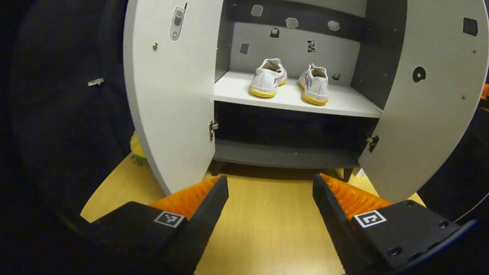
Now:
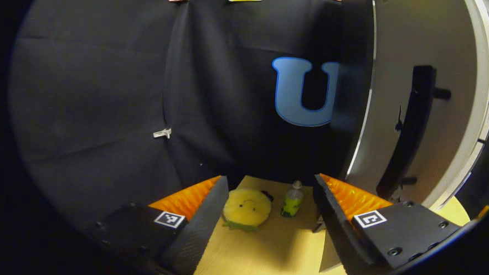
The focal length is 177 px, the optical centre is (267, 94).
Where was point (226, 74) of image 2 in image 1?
hidden
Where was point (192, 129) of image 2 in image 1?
[118, 77]
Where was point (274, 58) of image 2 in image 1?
hidden
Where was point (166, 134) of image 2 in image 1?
[99, 82]
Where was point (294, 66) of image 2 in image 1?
hidden
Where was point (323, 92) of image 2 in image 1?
hidden
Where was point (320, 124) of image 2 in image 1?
hidden
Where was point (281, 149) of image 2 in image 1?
hidden
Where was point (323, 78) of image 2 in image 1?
hidden
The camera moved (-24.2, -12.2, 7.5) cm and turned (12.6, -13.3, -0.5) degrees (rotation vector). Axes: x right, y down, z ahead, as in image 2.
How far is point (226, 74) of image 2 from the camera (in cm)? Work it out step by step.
In image 1: hidden, so can't triangulate
Estimated depth ≈ 74.2 cm
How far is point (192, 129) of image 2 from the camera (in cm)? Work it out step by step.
In image 1: (118, 77)
Lens distortion: too large to triangulate
Estimated depth ≈ 74.8 cm
